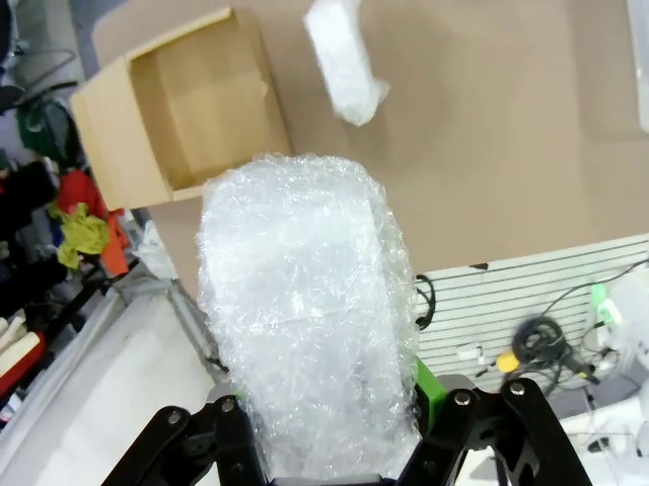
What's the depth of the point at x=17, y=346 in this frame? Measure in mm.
The point at x=17, y=346 sits about 997 millimeters away.
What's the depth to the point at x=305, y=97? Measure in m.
Estimated at 0.516 meters.
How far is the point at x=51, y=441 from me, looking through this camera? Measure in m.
It's roughly 0.960 meters from the lens.
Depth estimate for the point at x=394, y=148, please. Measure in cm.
53.8 centimeters.
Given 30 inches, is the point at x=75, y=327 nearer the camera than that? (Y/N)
N.
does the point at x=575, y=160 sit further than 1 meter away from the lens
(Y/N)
N.
